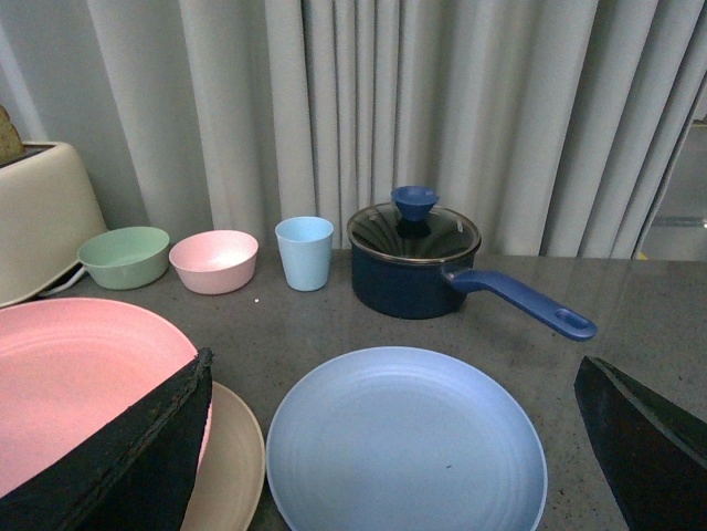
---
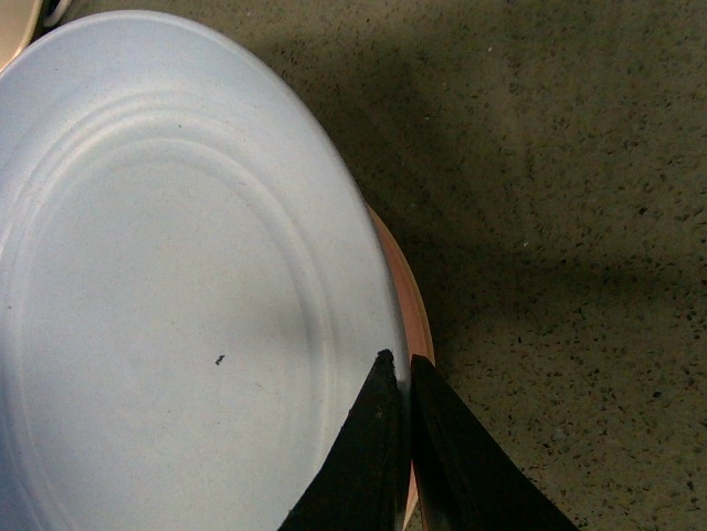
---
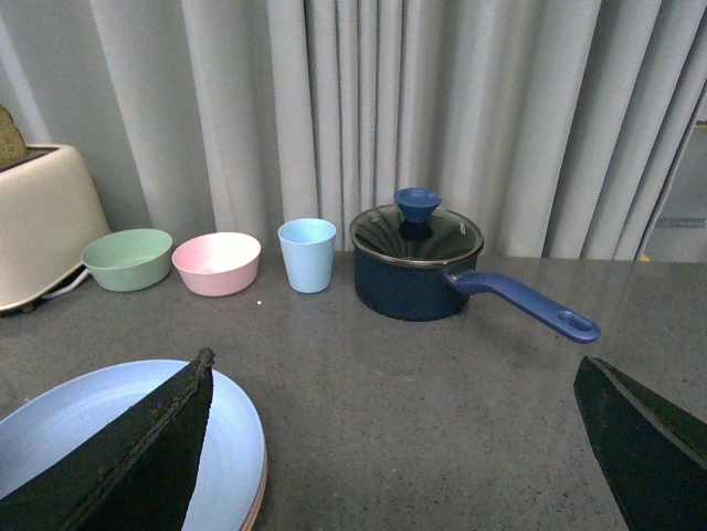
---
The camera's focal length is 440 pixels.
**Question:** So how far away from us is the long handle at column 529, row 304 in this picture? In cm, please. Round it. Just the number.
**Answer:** 40

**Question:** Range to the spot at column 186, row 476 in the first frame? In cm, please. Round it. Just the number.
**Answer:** 9

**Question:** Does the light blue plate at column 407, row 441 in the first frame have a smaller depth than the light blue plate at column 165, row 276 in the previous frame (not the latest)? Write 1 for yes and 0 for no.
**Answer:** 0

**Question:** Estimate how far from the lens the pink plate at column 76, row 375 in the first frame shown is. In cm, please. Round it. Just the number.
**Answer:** 36

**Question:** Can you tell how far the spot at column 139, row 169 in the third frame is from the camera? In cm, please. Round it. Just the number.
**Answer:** 64

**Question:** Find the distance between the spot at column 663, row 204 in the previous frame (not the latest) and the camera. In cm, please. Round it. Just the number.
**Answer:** 16

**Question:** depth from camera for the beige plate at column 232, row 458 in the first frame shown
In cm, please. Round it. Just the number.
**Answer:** 35

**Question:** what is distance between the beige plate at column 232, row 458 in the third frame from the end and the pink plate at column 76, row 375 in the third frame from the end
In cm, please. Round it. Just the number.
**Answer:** 15

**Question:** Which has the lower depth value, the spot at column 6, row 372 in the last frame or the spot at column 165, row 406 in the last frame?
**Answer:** spot at column 165, row 406 in the last frame

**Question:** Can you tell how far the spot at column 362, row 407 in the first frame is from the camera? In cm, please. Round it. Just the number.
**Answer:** 41

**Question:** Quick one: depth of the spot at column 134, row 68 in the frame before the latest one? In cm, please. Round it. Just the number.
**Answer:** 15

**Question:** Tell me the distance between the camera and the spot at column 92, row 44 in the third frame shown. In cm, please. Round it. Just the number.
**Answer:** 58

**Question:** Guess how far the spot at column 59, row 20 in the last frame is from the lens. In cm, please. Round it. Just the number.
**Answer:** 57

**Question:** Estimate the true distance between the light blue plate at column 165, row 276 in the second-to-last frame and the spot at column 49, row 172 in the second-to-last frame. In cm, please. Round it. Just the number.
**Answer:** 8

